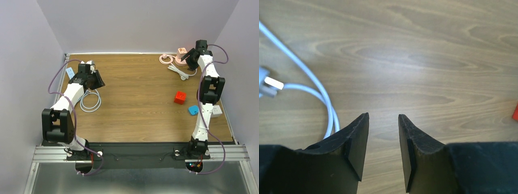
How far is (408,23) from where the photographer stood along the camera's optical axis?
10.72 inches

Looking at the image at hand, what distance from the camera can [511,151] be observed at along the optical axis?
0.03 m

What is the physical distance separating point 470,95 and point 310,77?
0.34m

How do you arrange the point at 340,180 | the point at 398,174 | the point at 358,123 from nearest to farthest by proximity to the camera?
the point at 340,180
the point at 358,123
the point at 398,174

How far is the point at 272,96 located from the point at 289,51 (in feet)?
0.20

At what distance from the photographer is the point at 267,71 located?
0.617ft

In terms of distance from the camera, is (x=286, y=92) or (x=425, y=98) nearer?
(x=286, y=92)

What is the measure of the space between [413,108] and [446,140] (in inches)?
4.91

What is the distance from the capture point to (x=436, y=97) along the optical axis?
0.33 m

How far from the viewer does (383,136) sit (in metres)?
0.29

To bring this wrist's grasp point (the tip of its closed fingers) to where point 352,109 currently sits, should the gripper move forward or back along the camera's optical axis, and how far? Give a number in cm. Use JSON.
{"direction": "forward", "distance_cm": 11.1}

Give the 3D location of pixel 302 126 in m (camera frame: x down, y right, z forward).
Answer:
(0.041, -0.130, 0.233)

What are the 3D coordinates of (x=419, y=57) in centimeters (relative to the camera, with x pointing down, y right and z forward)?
(-7.7, 5.5, 29.4)

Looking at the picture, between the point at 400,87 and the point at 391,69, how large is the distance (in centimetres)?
3.7

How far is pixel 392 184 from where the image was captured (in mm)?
324

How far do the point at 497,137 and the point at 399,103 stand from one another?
34.2 centimetres

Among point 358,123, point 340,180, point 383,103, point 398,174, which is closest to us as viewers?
point 340,180

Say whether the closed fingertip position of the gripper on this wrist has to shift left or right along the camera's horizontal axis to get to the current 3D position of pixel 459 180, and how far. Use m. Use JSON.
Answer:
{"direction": "right", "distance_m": 0.020}

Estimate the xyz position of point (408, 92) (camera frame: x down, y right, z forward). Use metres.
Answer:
(-0.014, 0.035, 0.298)

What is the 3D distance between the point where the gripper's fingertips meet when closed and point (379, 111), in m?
0.13

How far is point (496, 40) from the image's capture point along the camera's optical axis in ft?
1.21

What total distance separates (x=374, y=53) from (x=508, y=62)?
364 mm

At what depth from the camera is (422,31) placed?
28.7cm

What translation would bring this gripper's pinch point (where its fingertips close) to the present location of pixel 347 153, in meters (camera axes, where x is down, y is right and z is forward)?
(0.011, -0.015, -0.071)

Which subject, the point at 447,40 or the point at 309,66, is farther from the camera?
the point at 447,40

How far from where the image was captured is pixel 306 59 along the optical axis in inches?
8.65

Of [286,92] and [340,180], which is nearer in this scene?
[340,180]
